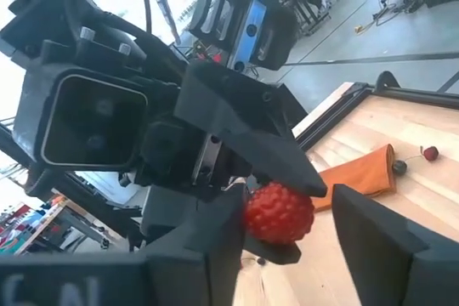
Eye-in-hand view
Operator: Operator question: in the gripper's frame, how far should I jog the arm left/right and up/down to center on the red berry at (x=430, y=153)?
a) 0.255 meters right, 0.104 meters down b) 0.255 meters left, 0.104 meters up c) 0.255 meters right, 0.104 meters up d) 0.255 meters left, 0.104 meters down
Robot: a
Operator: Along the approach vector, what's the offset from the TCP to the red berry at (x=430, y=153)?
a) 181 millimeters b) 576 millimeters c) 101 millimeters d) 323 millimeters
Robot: d
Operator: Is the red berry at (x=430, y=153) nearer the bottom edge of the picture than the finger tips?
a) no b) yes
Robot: a
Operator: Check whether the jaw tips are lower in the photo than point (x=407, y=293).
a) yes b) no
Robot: b
